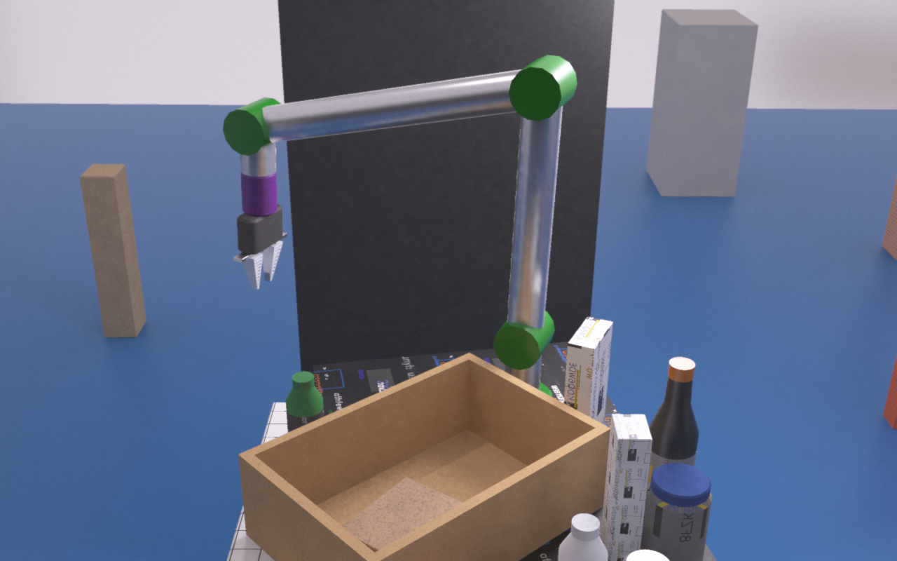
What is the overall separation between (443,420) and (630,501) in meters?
0.362

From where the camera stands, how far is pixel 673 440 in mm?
1186

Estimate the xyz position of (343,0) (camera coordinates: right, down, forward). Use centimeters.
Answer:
(-17.1, -45.3, 160.5)

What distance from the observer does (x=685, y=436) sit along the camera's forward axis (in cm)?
118.6

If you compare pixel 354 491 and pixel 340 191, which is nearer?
pixel 354 491

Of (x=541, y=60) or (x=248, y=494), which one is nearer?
(x=248, y=494)

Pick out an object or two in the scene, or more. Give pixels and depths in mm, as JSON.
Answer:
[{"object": "box", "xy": [626, 484], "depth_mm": 1111}]

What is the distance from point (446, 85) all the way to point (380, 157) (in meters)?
0.411

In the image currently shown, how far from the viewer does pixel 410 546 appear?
3.437 ft

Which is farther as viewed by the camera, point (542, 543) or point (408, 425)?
point (408, 425)

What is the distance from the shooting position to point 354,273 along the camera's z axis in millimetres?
1809

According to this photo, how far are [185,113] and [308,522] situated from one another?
4814mm

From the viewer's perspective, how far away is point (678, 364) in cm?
117.2

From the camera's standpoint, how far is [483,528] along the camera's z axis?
3.703ft

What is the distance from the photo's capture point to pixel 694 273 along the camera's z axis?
3.643 meters

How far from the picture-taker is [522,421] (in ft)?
4.438

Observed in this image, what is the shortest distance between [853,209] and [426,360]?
3200 millimetres

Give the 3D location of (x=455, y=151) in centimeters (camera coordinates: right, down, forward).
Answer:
(1.3, -22.2, 171.3)
